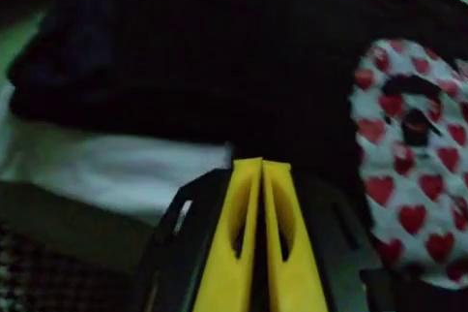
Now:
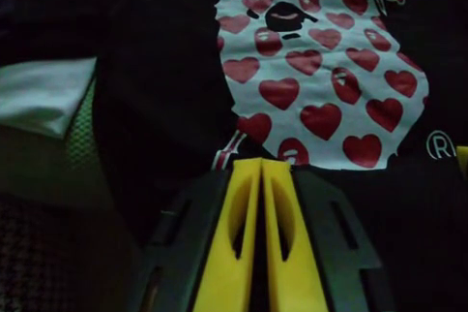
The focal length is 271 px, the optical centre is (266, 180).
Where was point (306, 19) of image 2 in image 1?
[432, 132]
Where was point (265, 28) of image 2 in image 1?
[402, 142]
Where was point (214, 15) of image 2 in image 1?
[349, 113]
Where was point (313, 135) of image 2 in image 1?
[432, 260]
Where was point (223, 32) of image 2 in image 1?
[361, 138]
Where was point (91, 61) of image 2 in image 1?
[224, 151]
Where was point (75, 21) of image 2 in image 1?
[203, 96]
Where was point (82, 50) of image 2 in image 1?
[213, 136]
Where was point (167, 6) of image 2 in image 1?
[304, 92]
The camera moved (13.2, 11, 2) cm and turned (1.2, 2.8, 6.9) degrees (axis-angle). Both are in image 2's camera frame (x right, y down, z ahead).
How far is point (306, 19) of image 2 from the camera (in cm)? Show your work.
Same point in image 1: (432, 132)
Lens distortion: too large to triangulate
Depth ≈ 28.1 cm
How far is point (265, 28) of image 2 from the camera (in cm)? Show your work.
Same point in image 1: (402, 142)
Lens distortion: too large to triangulate
Depth ≈ 27.2 cm
